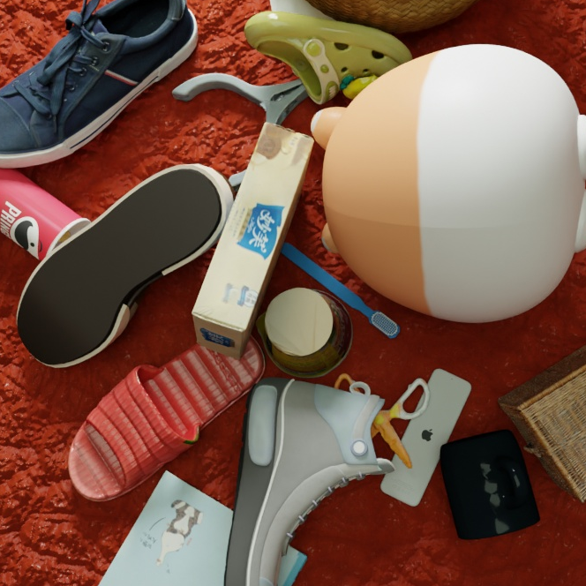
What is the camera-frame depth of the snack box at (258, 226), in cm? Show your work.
Edge pixels: (290, 128), (211, 349)
Physical size parallel to the image plane ≈ 24.0 cm
Size in the image = sqrt((290 - 211)^2 + (349 - 128)^2) = 235 px
Focal length ≈ 810 px
Distance from the camera = focal length * physical size / size in the image = 810 * 24.0 / 235 = 82.7 cm
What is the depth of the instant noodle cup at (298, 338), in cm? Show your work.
Edge pixels: (258, 332), (353, 333)
Physical size parallel to the image plane ≈ 9.9 cm
Size in the image = sqrt((353 - 258)^2 + (333 - 332)^2) = 95 px
Distance from the camera = focal length * physical size / size in the image = 810 * 9.9 / 95 = 84.4 cm
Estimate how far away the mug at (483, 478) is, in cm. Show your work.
Edge pixels: (474, 435), (499, 535)
Physical size parallel to the image plane ≈ 10.3 cm
Size in the image = sqrt((499 - 474)^2 + (535 - 435)^2) = 103 px
Distance from the camera = focal length * physical size / size in the image = 810 * 10.3 / 103 = 81.0 cm
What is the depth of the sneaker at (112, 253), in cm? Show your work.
Edge pixels: (28, 351), (216, 171)
Physical size parallel to the image plane ≈ 28.5 cm
Size in the image = sqrt((216 - 28)^2 + (351 - 171)^2) = 260 px
Distance from the camera = focal length * physical size / size in the image = 810 * 28.5 / 260 = 88.8 cm
